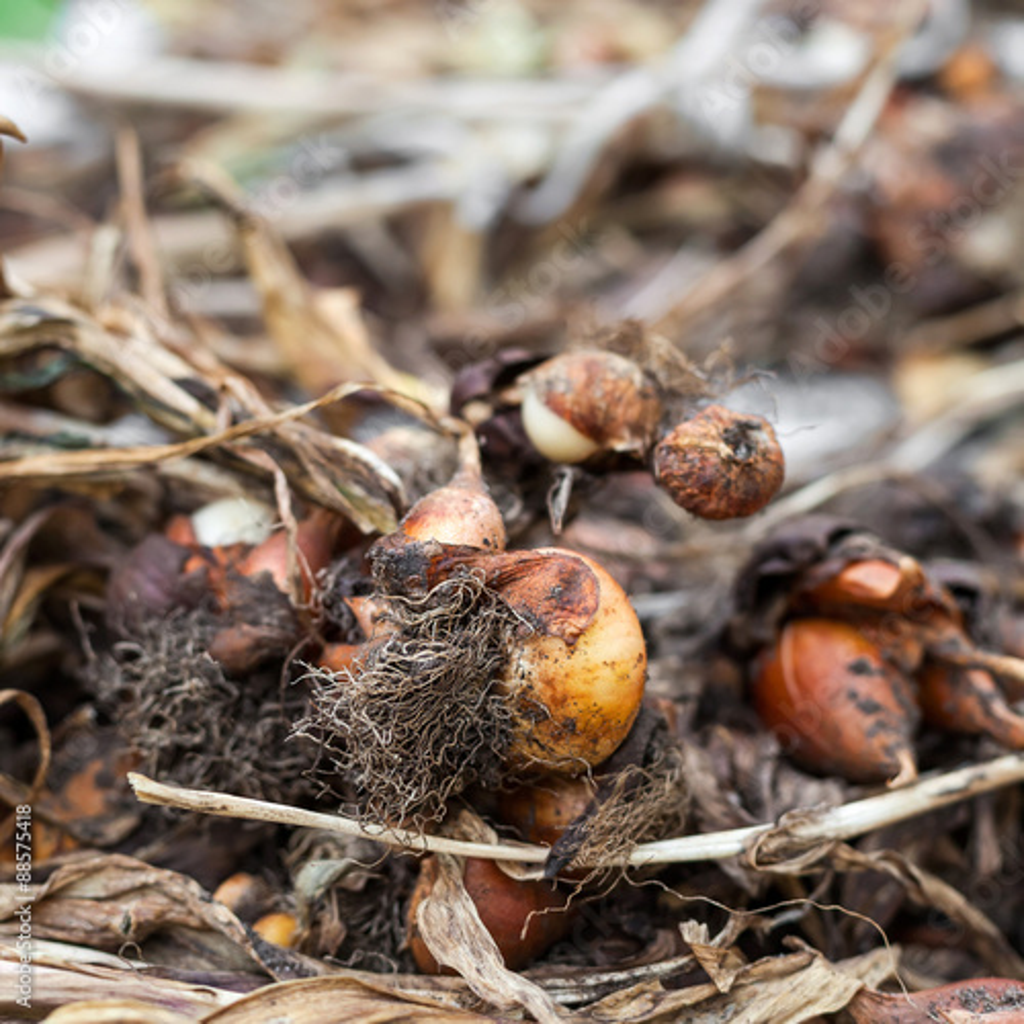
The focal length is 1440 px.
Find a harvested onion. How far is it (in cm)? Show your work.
Location: (570, 662)
Opposite edges: (568, 551), (572, 773)
Apparent size = √((572 − 568)² + (773 − 551)²) = 222 px
Actual size ≈ 3.9 cm
Depth = focal length × actual size ÷ apparent size = 1440 × 3.9 ÷ 222 = 25.3 cm
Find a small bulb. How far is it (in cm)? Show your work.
Location: (588, 406)
Opposite edges: (523, 406), (660, 408)
Apparent size = √((660 − 523)² + (408 − 406)²) = 137 px
Actual size ≈ 2.7 cm
Depth = focal length × actual size ÷ apparent size = 1440 × 2.7 ÷ 137 = 28.4 cm
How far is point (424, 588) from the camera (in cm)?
25.7
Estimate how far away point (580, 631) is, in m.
0.252
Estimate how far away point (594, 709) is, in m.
0.252
